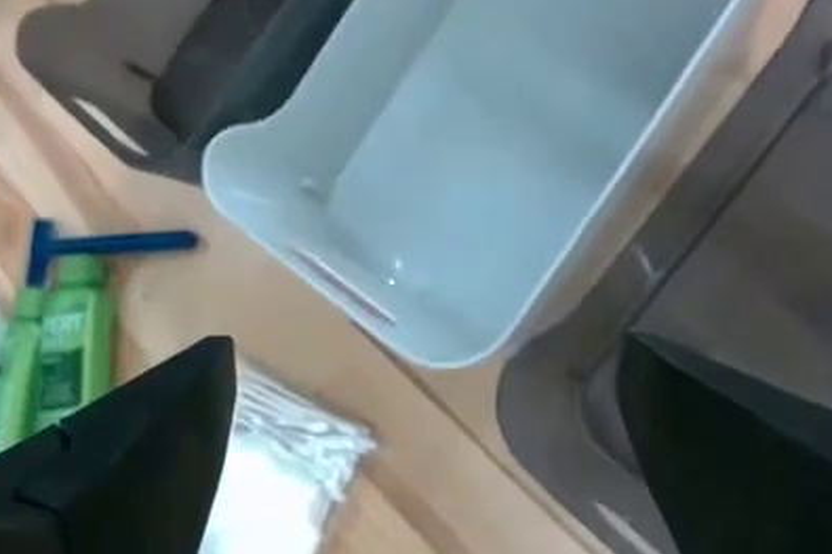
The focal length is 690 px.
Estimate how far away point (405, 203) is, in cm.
31.0
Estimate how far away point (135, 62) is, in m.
0.373
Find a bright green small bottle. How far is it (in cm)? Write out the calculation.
Position in the image: (72, 382)
Edge pixels: (41, 340), (111, 345)
Apparent size = √((111 − 41)² + (345 − 340)²) = 70 px
Physical size ≈ 3.5 cm
Depth = focal length × physical size / apparent size = 690 × 3.5 / 70 = 34.5 cm
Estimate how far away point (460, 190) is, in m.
0.301
